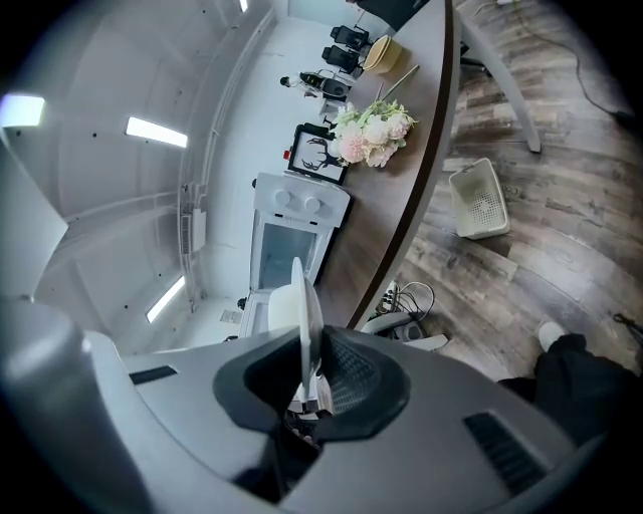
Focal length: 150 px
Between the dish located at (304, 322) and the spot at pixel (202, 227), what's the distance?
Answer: 4.22 m
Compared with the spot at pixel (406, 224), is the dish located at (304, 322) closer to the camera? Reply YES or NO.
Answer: YES
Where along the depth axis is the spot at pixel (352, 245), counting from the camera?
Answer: 0.37 m
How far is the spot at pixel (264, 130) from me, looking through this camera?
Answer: 2.58 m
